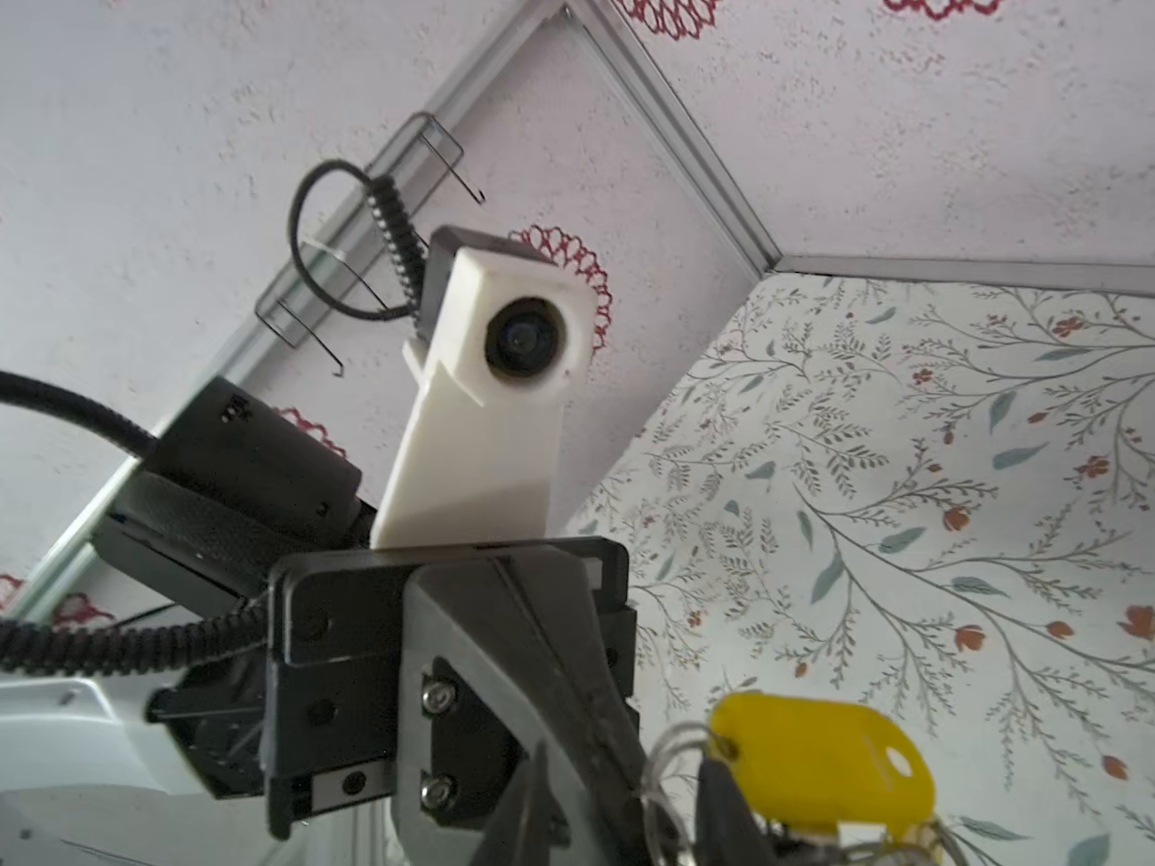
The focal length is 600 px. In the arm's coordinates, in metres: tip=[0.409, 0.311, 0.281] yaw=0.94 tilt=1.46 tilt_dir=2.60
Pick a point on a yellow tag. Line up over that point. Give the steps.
Yellow tag: pixel (819, 773)
Spot straight below the gripper: (649, 815)
Error right in the picture ≈ 0.024 m
Error up in the picture ≈ 0.005 m
Picture right, in the arm's axes = (cos(yaw), sin(yaw)) = (cos(0.94), sin(0.94)) = (0.590, 0.808)
Picture up, in the arm's axes = (-sin(yaw), cos(yaw)) = (-0.808, 0.590)
Move = error right · picture right + error up · picture up = 0.024 · (0.590, 0.808) + 0.005 · (-0.808, 0.590) = (0.010, 0.022) m
Target = tip + move = (0.409, 0.311) + (0.010, 0.022) = (0.419, 0.333) m
Length of the move = √(0.010² + 0.022²) = 0.024 m
Lined up before the move (within 0.02 m)? 0.024 ≥ 0.02, so no
